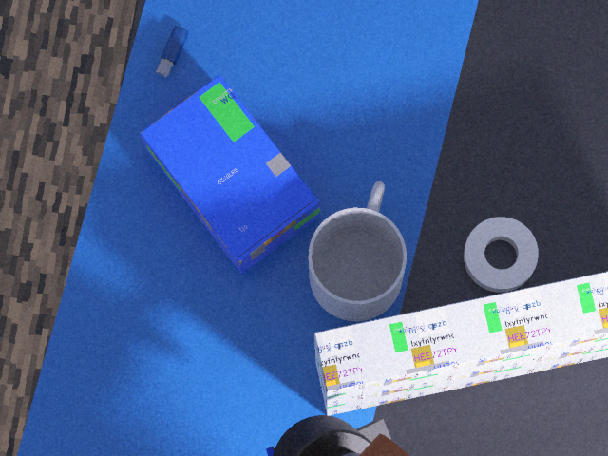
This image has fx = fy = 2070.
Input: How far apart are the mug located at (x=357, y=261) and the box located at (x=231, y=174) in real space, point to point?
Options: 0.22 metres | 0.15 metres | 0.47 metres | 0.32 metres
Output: 0.15 metres
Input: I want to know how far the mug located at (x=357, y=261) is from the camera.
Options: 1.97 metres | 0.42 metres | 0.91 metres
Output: 1.97 metres
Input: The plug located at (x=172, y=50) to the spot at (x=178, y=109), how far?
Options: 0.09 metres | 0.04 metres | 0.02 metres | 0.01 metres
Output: 0.09 metres
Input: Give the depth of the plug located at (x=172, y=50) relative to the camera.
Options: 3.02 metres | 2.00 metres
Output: 2.00 metres
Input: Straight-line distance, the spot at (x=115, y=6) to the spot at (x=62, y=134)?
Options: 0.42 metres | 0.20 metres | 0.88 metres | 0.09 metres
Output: 0.20 metres
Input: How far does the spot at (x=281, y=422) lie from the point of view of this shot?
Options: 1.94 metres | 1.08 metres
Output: 1.94 metres
